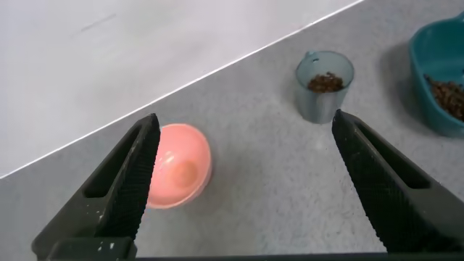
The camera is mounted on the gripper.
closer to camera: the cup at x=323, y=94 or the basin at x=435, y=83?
the cup
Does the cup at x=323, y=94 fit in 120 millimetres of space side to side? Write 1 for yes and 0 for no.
1
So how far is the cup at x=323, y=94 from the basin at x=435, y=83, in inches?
9.3 inches
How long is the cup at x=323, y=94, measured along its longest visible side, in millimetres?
124 millimetres
